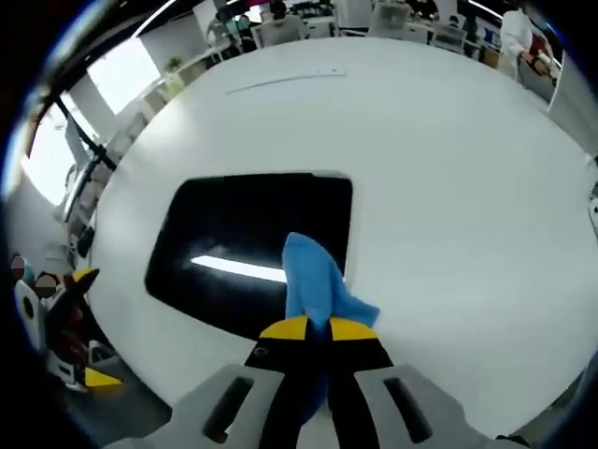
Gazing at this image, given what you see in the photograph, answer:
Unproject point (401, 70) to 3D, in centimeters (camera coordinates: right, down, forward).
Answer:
(20.8, -36.0, 30.2)

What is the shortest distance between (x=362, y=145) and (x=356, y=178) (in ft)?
0.167

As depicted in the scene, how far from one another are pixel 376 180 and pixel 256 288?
14.7 cm

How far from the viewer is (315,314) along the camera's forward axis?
107 millimetres

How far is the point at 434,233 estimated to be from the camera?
0.147m

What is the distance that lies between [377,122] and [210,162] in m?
0.235

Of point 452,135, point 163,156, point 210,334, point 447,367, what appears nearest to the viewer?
point 447,367

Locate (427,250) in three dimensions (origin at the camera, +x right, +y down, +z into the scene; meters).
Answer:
(0.098, 0.017, 0.143)

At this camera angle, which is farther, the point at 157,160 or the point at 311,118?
the point at 157,160

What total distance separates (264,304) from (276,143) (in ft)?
0.622

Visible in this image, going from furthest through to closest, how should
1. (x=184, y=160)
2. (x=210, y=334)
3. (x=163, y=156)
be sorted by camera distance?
1. (x=163, y=156)
2. (x=184, y=160)
3. (x=210, y=334)

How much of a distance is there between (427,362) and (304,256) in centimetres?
12.7

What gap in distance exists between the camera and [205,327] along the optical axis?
0.146 metres

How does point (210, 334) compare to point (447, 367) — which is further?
point (210, 334)

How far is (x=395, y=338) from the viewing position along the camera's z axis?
0.393 feet

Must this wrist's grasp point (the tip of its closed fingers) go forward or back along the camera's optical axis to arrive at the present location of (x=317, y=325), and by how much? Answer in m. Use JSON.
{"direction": "back", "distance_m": 0.026}

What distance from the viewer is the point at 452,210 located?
0.152 meters

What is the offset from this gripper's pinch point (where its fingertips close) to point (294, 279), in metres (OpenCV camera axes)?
(-0.021, -0.023, -0.004)

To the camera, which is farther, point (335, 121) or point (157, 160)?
point (157, 160)

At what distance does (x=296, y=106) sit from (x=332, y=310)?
292mm

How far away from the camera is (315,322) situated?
103 mm

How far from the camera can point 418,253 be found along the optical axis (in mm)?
144

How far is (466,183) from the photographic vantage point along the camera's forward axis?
0.160m

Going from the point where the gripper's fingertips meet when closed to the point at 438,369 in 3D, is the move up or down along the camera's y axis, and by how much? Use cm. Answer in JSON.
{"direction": "down", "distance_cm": 5.3}

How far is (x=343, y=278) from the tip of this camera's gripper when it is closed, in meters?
0.026

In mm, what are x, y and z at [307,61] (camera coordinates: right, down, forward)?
(-4, -456, 391)

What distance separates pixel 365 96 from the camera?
0.255 m
